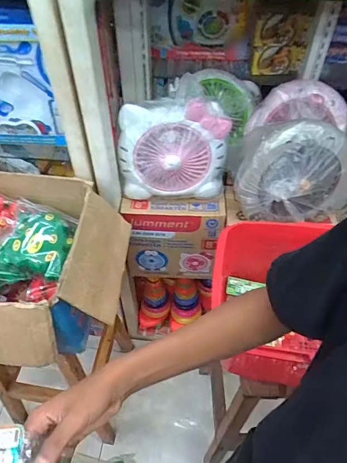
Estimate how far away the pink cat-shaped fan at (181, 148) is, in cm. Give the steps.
Edges: (117, 148), (227, 148)
True span ≈ 26.1 cm
Span in the image = 227 - 117 = 110 px
Focal length ≈ 360 px
Distance = focal length * true span / span in the image = 360 * 26.1 / 110 = 85.4 cm
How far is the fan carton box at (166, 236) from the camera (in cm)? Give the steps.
Edges: (120, 213), (226, 213)
True span ≈ 29.8 cm
Span in the image = 226 - 120 = 106 px
Distance = focal length * true span / span in the image = 360 * 29.8 / 106 = 101.2 cm
